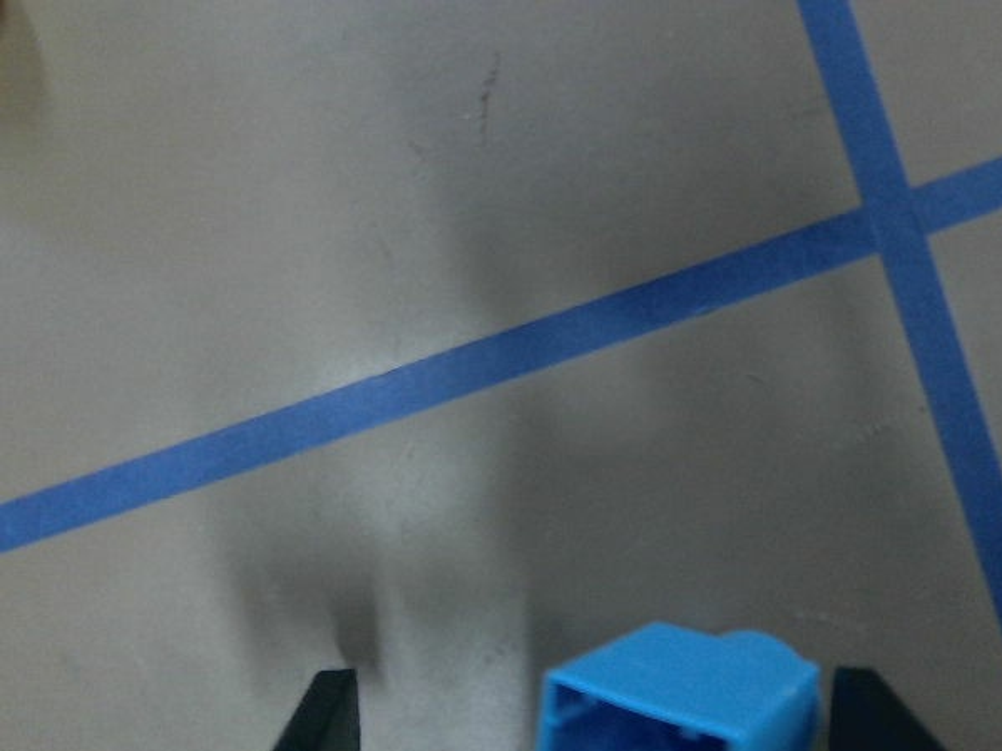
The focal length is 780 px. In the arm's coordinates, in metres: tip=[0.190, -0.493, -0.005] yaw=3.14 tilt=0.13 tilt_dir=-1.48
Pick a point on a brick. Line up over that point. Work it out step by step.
Brick: pixel (676, 711)
Spot straight below the gripper: (599, 682)
Offset right in the image ≈ 0.011 m
Offset up in the image ≈ 0.004 m
Image right, in the arm's axes = (cos(yaw), sin(yaw)) = (cos(3.14), sin(3.14)) = (-1.000, 0.002)
Image up, in the arm's axes = (-sin(yaw), cos(yaw)) = (-0.002, -1.000)
Move = offset right × image right + offset up × image up = 0.011 × (-1.000, 0.002) + 0.004 × (-0.002, -1.000) = (-0.011, -0.004) m
New position = tip + move = (0.190, -0.493) + (-0.011, -0.004) = (0.179, -0.497) m
Distance to move = √((-0.011)² + (-0.004)²) = 0.012 m
Lined up to begin with (within 0.02 m)? 0.012 < 0.02, so yes
